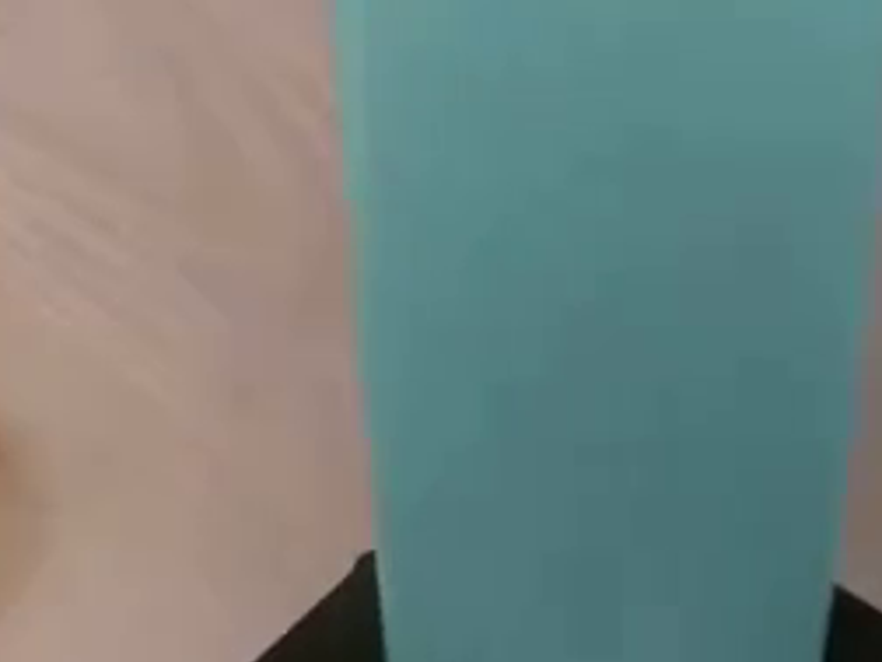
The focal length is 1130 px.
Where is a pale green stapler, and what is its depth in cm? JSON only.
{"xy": [614, 292], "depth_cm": 6.5}
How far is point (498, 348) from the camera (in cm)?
6.7
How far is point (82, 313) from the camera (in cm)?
15.8
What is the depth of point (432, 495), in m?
0.071
